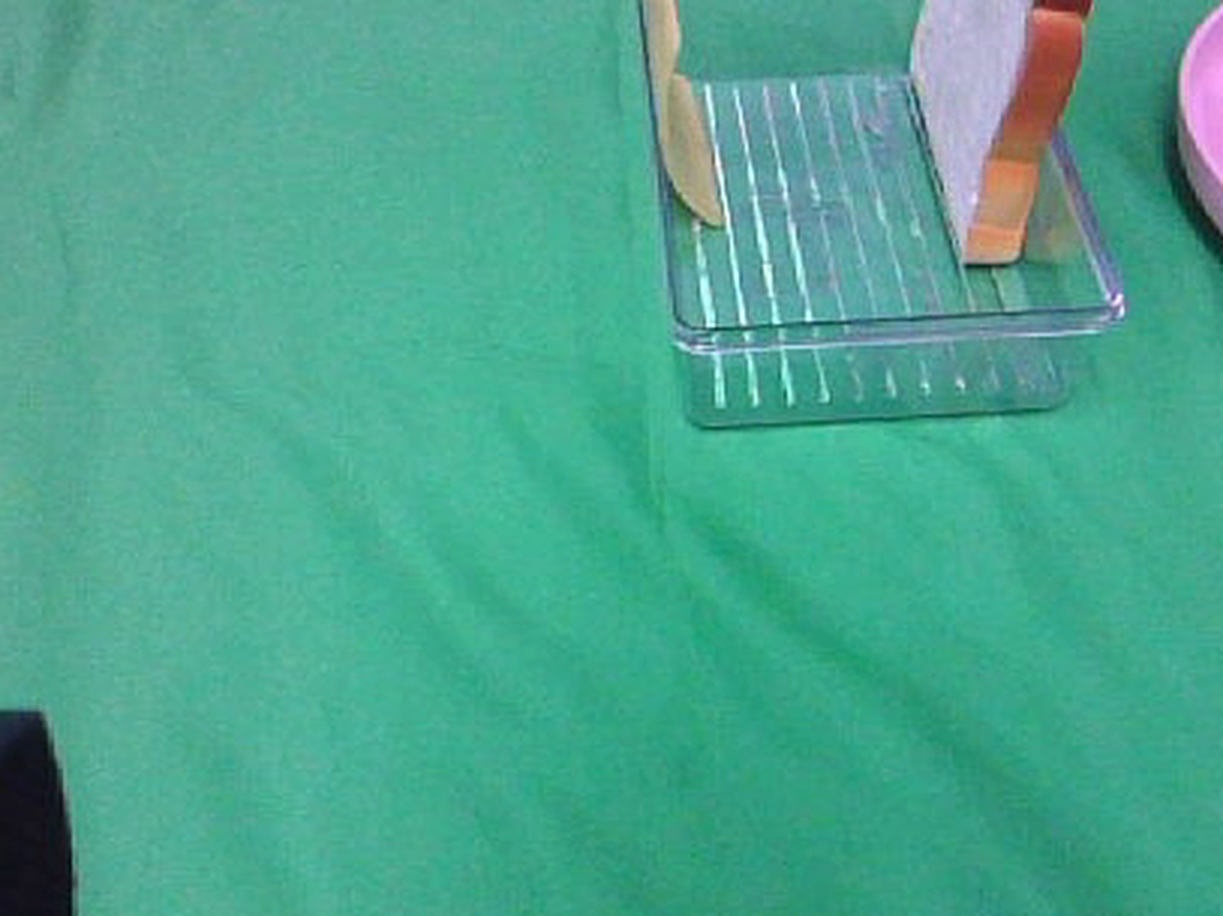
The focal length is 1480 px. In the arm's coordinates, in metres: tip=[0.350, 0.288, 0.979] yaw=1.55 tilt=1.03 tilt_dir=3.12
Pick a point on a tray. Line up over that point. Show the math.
Tray: at (830, 226)
Going straight down, the gripper lands: below the picture
Gap right in the picture ≈ 0.067 m
Gap up in the picture ≈ 0.323 m
Picture right, in the arm's axes = (cos(yaw), sin(yaw)) = (cos(1.55), sin(1.55)) = (0.021, 1.000)
Picture up, in the arm's axes = (-sin(yaw), cos(yaw)) = (-1.000, 0.021)
Move = gap right × picture right + gap up × picture up = 0.067 × (0.021, 1.000) + 0.323 × (-1.000, 0.021) = (-0.322, 0.074) m
Goal = tip + move = (0.350, 0.288) + (-0.322, 0.074) = (0.028, 0.362) m
Length of the move = √((-0.322)² + 0.074²) = 0.330 m
Lined up before moving (within 0.02 m)? 0.330 ≥ 0.02, so no
